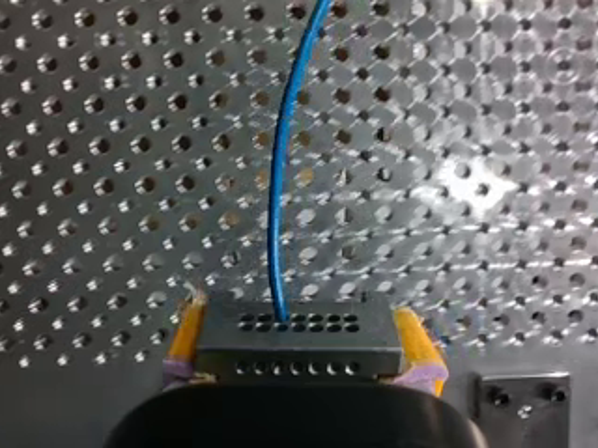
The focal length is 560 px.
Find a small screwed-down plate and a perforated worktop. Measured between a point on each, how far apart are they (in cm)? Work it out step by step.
Small screwed-down plate: pixel (516, 400), depth ≈ 30.3 cm
Perforated worktop: pixel (34, 187), depth ≈ 28.0 cm
Offset across the image ≈ 27.2 cm
Depth offset = 30.3 - 28.0 = 2.3 cm
Distance = sqrt(offset across the image^2 + depth offset^2) = sqrt(27.2^2 + 2.3^2) = 27.3 cm
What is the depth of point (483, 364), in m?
0.303
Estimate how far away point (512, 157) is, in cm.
28.5
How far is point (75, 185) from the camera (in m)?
0.280
